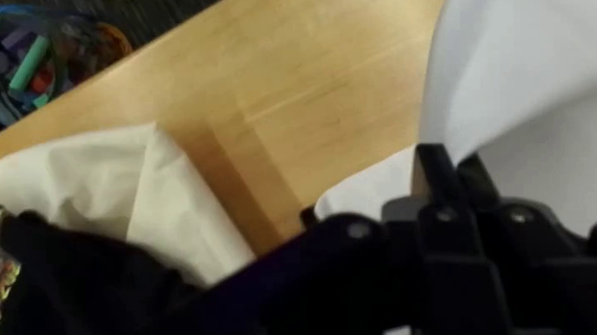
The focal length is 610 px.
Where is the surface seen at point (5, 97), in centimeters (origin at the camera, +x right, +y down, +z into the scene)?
(-80.7, -19.6, 174.4)

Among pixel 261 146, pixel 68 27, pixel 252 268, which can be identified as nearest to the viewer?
pixel 252 268

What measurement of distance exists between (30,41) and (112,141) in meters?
1.470

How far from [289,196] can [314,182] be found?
21 millimetres

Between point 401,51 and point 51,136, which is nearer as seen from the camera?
point 401,51

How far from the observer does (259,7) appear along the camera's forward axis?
40.1 centimetres

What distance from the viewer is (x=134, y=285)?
401mm

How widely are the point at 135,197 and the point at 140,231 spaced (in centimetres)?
2.3

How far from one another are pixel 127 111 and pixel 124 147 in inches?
2.01

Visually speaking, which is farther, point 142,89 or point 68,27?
point 68,27

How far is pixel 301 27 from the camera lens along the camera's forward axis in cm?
39.0

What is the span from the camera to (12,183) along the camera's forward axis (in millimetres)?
446

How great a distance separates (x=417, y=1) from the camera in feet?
1.168

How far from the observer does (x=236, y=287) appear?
10.3 cm

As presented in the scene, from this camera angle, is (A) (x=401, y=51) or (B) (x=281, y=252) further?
(A) (x=401, y=51)

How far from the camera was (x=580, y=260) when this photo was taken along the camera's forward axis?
102 millimetres

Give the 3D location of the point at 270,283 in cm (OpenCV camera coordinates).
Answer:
(-0.4, 1.9, 10.4)

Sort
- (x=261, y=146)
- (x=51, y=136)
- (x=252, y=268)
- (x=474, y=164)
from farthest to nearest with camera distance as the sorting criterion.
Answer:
(x=51, y=136) → (x=261, y=146) → (x=474, y=164) → (x=252, y=268)

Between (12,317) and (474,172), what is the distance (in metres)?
0.368

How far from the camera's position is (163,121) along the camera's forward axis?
447 millimetres

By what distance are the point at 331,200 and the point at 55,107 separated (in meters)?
0.239

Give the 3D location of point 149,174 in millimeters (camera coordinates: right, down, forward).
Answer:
(-97, 4, 411)

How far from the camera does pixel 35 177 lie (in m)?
0.435
